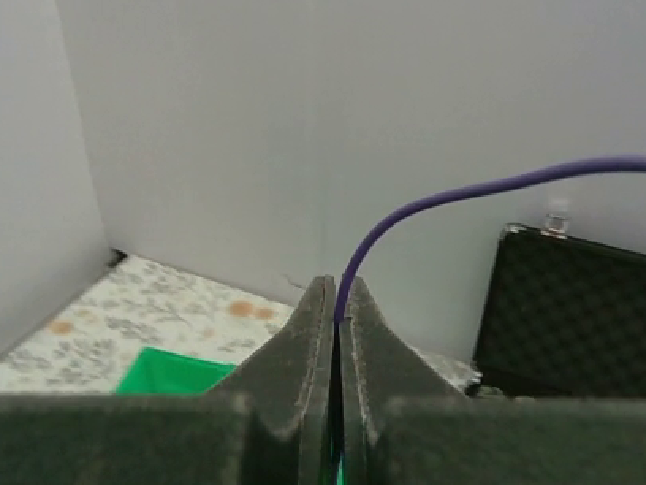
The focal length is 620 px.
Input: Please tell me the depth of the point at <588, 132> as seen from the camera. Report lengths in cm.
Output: Roughly 67 cm.
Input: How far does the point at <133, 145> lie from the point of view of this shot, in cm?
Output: It's roughly 95 cm from the lens.
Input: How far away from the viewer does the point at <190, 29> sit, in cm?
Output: The depth is 80 cm.
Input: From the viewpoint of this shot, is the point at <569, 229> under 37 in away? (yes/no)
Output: yes
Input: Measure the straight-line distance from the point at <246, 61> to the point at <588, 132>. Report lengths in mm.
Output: About 426 mm, straight-line.
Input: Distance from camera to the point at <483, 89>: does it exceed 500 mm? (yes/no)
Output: yes
